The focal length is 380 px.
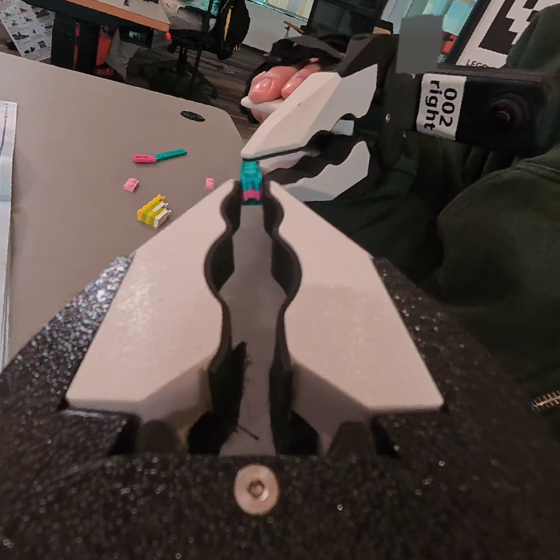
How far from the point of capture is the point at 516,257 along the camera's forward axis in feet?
0.77

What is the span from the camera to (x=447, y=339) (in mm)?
80

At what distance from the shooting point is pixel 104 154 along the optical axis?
1.079 feet

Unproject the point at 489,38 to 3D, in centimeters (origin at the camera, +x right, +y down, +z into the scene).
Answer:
(39.5, -46.4, 69.2)

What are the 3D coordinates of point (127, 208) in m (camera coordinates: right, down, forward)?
(-0.116, -0.057, 0.278)

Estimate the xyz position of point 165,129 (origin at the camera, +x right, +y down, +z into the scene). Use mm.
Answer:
(-136, -182, 423)

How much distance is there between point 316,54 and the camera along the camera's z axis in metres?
0.19

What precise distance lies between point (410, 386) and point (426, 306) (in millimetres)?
21

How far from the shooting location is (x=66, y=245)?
22.7 centimetres

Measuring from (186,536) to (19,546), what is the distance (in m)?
0.02

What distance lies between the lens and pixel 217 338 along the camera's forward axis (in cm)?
7.7

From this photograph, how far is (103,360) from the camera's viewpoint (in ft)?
0.23

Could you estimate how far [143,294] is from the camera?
0.08 metres

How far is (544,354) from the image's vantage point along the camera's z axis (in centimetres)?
21.9

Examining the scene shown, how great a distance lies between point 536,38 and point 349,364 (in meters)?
0.35

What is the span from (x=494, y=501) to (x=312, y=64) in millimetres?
205
